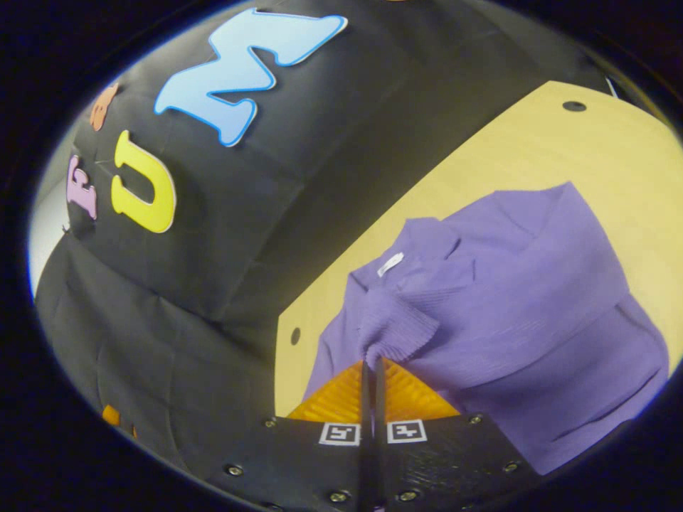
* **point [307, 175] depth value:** 42 cm.
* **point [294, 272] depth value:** 63 cm.
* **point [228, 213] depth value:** 49 cm.
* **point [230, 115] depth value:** 30 cm.
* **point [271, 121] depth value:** 33 cm.
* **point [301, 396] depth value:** 43 cm.
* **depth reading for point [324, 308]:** 53 cm.
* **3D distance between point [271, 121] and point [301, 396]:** 64 cm.
